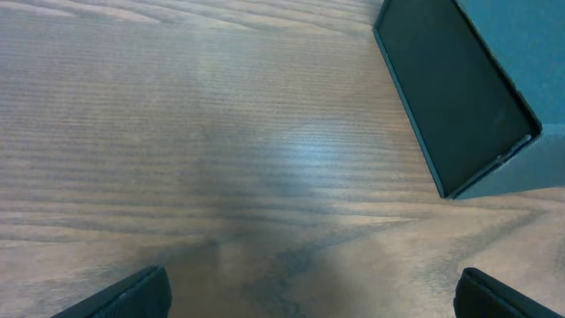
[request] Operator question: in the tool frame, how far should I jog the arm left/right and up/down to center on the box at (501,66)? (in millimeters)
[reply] In the gripper frame, pointing the fingers straight at the box at (501,66) calls for a shift of 104 mm right and 51 mm up.
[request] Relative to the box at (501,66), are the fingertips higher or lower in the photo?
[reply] In the photo, the fingertips appear lower than the box at (501,66).
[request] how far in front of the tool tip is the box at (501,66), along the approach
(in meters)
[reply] Looks like 0.104 m.
